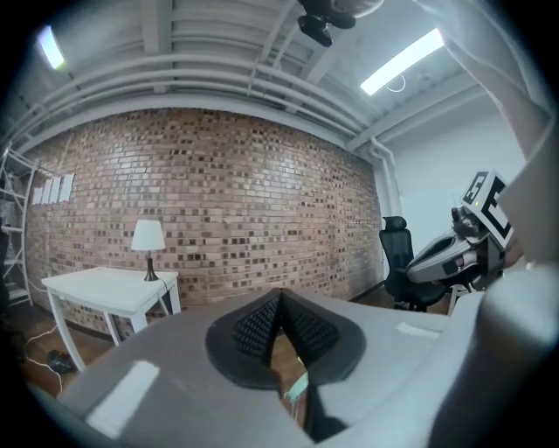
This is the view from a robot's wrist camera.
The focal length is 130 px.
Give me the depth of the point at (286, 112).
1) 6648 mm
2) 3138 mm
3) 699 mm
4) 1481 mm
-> 4)
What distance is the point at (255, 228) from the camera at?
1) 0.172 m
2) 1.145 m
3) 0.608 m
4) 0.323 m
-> 2)
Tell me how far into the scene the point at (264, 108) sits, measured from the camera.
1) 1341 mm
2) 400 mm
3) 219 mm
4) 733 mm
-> 1)
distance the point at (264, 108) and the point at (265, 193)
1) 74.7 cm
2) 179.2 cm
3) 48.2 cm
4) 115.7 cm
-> 4)
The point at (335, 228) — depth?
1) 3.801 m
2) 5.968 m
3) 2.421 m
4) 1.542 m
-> 4)
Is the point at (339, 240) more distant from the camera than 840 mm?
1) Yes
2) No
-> 1)
